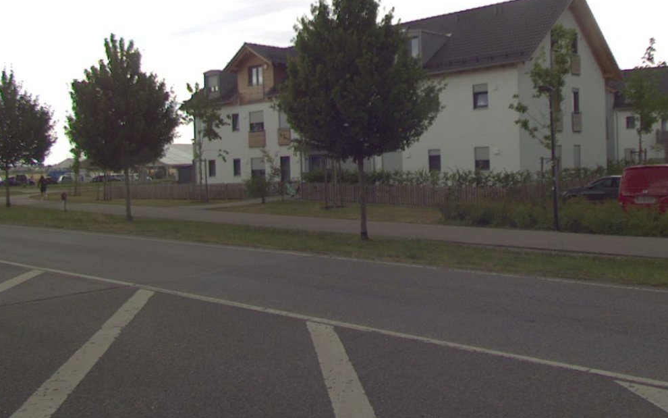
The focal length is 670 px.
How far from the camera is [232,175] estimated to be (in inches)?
1748

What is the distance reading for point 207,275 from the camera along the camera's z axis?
1034 cm

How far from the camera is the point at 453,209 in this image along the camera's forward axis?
22927mm

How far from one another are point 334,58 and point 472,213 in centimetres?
804

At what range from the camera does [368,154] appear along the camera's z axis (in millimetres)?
17253

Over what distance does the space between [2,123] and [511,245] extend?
26253 mm

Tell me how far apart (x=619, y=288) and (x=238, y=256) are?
6.68m

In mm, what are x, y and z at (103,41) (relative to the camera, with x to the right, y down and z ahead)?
(-8720, -6158, 25279)

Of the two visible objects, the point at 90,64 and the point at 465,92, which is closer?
the point at 90,64

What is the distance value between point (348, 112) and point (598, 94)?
25.5m

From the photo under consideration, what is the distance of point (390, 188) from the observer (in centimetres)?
3015

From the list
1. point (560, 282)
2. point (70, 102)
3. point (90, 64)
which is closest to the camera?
point (560, 282)

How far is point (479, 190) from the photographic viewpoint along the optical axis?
89.0 ft

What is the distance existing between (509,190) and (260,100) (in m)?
20.1

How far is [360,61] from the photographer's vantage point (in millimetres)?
15945

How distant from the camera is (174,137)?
26.6m

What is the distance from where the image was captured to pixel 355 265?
11287mm

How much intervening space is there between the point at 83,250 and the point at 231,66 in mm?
30151

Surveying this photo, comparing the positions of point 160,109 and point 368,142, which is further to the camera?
point 160,109

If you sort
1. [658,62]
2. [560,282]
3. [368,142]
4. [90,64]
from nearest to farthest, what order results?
[560,282], [368,142], [90,64], [658,62]

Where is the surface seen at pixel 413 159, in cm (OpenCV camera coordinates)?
(405, -246, 3420)

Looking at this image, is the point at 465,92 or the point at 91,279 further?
the point at 465,92

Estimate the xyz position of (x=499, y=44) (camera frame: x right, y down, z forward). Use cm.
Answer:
(786, -754, 3142)
